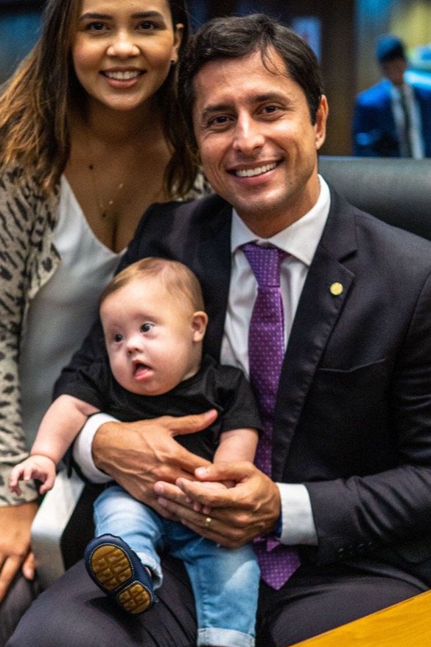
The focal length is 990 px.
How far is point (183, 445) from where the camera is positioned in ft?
5.19

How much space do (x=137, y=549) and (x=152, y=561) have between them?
3 cm

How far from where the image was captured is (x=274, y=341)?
1600mm

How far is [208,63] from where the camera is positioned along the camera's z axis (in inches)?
62.4

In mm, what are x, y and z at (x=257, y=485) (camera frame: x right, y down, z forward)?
(62, 238, 1461)

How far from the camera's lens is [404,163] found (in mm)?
1906

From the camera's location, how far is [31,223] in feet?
5.87

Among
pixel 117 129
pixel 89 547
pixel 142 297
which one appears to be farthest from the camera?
pixel 117 129

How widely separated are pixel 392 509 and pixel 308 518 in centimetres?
13

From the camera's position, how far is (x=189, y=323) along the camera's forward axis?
160 cm

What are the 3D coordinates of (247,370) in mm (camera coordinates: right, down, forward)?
(52, 78, 1636)

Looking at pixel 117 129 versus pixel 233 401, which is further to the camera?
pixel 117 129

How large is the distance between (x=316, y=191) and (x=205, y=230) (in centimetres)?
22

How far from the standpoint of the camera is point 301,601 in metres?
1.52

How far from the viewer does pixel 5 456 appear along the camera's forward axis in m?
1.80

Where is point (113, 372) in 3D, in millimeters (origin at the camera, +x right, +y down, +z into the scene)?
(-171, 82, 1652)

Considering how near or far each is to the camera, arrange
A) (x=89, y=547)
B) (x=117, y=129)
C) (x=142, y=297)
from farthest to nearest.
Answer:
(x=117, y=129) → (x=142, y=297) → (x=89, y=547)

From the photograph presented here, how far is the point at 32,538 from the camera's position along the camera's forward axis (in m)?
1.69

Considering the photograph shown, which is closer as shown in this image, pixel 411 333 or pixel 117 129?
pixel 411 333

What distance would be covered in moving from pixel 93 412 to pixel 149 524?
9.6 inches

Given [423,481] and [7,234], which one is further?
[7,234]

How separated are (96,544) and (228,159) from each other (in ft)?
2.06

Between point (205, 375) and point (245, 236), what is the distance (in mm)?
251
